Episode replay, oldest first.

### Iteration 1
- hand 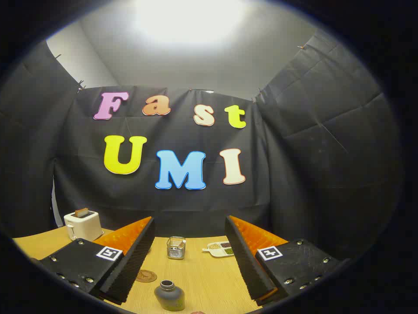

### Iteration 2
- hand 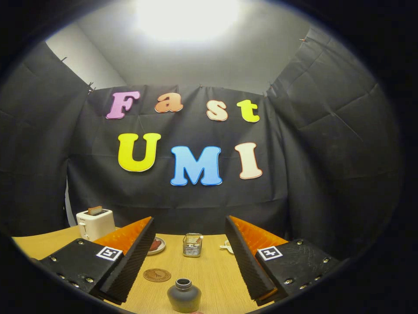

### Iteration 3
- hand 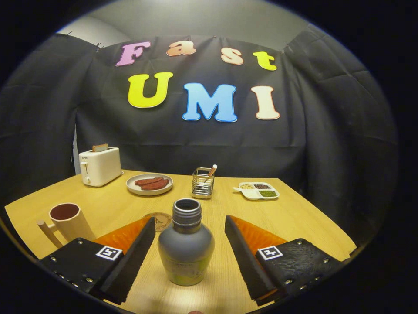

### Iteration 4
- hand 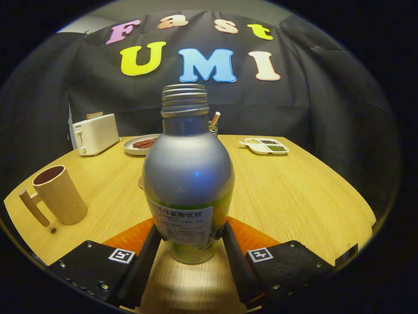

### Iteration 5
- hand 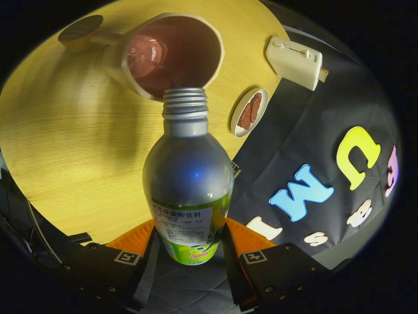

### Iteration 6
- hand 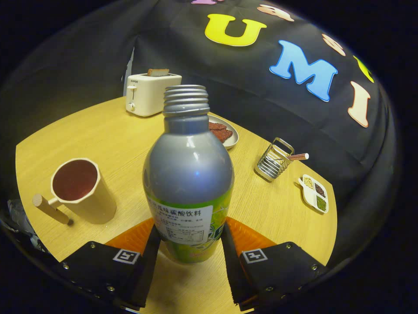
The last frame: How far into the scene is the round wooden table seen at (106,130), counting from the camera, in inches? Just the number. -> 14.7
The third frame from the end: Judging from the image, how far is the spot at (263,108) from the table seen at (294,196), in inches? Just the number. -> 25.2
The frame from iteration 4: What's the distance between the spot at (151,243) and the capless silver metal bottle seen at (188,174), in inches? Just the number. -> 3.1
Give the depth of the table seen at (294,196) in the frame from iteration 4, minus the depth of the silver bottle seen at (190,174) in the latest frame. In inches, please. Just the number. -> 6.6
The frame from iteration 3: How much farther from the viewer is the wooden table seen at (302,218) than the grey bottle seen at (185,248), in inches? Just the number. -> 8.9
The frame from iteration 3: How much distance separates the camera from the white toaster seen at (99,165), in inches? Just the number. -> 19.0
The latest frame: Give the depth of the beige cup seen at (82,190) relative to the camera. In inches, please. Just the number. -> 6.9
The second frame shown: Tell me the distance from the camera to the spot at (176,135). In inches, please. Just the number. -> 39.2
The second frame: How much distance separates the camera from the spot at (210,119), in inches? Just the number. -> 41.5
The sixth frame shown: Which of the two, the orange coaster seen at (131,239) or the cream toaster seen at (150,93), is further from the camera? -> cream toaster
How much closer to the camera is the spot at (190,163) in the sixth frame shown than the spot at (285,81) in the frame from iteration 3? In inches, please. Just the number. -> 26.9
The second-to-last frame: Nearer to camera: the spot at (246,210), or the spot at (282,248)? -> spot at (282,248)
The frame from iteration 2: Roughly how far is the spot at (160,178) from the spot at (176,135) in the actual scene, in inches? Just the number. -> 14.5
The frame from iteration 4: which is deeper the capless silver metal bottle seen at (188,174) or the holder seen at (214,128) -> holder
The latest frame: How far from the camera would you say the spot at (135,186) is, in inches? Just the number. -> 10.2
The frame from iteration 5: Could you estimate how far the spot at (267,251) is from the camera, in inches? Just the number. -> 2.8
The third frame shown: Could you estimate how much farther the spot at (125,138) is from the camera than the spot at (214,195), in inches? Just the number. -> 13.4
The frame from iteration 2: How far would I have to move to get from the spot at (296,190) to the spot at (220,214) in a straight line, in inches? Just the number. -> 19.6
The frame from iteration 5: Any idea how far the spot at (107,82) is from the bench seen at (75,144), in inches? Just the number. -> 4.8
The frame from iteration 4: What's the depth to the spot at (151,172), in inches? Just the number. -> 3.1
